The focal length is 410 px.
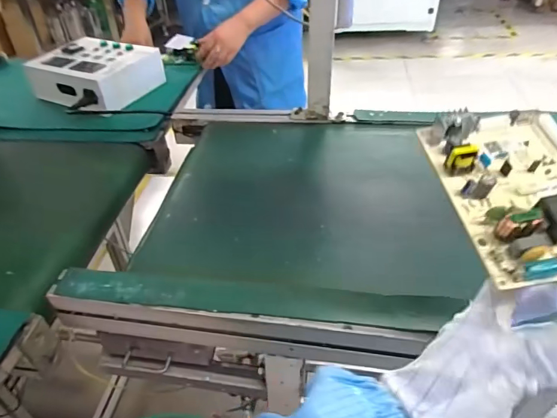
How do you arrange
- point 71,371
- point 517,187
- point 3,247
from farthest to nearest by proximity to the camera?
point 71,371, point 3,247, point 517,187

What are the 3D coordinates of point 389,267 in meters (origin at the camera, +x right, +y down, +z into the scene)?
(0.171, 0.090, 0.652)

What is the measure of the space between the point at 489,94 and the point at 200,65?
203.7 cm

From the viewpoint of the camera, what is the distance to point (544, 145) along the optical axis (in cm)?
32.9

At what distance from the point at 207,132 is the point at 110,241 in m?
0.38

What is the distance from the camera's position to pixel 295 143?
0.74 metres

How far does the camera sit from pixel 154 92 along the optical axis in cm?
88.0

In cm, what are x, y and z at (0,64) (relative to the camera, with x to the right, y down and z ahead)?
(-82.8, -43.2, 115.7)

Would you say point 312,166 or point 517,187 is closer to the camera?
point 517,187

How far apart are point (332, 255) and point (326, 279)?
41mm

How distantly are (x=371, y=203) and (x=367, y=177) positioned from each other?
0.146 ft

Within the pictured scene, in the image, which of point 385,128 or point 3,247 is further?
point 385,128

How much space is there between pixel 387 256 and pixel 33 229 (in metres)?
0.54

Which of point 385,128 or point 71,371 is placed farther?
point 71,371

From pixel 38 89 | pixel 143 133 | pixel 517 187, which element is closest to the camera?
pixel 517 187

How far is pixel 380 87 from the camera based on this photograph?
8.428ft

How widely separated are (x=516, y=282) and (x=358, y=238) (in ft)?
1.33

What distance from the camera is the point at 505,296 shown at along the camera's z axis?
11.37 inches

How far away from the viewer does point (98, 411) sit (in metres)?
0.98

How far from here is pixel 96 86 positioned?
800 mm

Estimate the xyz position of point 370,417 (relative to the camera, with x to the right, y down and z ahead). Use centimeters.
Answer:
(5.1, 11.6, 23.5)

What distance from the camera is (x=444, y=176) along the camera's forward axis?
0.32 m

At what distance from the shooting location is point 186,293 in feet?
1.46
